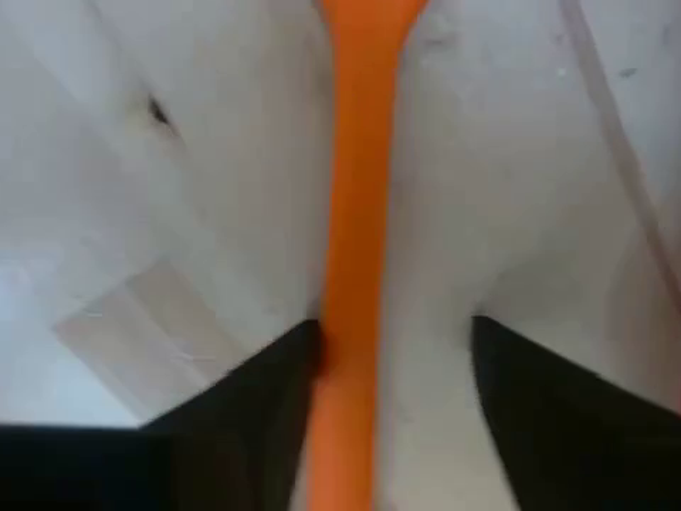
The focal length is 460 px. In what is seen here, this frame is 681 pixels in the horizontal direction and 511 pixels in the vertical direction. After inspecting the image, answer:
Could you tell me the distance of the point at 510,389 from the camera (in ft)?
0.273

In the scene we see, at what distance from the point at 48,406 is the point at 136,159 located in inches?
2.81

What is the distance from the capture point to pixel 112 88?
0.267 ft

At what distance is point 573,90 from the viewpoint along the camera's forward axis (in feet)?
0.253

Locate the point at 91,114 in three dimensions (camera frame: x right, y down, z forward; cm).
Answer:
(-4.5, -2.5, 8.3)

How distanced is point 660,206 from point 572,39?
0.120 ft

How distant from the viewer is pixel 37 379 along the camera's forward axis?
111 mm

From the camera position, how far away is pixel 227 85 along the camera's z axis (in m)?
0.080

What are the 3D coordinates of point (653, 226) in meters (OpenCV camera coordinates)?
(0.061, -0.006, 0.087)

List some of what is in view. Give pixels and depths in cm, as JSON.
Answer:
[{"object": "orange utensil handle", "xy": [355, 227], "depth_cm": 8.6}]

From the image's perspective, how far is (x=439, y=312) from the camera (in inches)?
3.77

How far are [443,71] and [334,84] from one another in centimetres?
1.8

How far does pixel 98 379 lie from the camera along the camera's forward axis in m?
0.111

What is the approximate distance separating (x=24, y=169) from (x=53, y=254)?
0.059ft

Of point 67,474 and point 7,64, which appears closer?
point 67,474

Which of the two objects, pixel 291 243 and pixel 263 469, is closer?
pixel 263 469

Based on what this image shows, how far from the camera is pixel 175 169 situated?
0.286 feet

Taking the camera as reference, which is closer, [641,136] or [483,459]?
[641,136]
